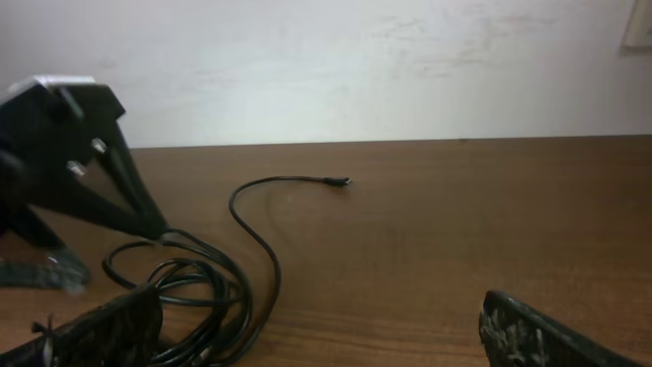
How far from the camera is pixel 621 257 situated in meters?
0.321

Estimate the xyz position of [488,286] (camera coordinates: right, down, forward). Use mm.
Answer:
(154, 97, 306)

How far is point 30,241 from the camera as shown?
22.4 cm

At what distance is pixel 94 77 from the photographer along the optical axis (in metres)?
0.651

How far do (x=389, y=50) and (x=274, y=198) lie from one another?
12.22 inches

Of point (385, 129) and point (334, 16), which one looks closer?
point (334, 16)

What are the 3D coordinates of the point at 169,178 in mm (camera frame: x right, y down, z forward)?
(-266, -6, 571)

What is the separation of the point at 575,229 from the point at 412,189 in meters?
0.191

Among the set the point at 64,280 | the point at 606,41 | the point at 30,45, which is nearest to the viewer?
the point at 64,280

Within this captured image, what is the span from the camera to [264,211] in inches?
17.93

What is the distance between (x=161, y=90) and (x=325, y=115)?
326mm

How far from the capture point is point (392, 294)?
1.019 ft

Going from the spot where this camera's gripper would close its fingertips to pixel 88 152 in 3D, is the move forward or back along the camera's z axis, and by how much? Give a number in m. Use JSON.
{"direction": "forward", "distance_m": 0.080}

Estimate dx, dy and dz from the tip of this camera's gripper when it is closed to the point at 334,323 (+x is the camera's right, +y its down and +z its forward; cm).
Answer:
(1.0, 8.9, 19.4)

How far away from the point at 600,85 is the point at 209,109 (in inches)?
26.80

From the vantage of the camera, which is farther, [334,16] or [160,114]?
[160,114]

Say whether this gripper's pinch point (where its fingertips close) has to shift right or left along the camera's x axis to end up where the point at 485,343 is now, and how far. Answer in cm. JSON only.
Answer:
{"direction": "right", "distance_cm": 4.6}

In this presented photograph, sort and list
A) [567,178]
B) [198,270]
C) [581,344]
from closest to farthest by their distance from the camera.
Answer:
[581,344] → [198,270] → [567,178]

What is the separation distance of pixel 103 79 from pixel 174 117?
6.08 inches

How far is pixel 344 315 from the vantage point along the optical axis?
0.295 m

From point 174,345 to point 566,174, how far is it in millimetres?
526

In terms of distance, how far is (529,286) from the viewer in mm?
301

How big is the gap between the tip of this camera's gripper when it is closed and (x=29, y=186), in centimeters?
14.3

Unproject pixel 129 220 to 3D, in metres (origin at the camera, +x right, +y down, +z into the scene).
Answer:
(-0.109, 0.022, 0.186)

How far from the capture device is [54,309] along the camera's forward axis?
1.098 ft

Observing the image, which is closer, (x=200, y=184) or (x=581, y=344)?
(x=581, y=344)

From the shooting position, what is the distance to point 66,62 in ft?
2.113
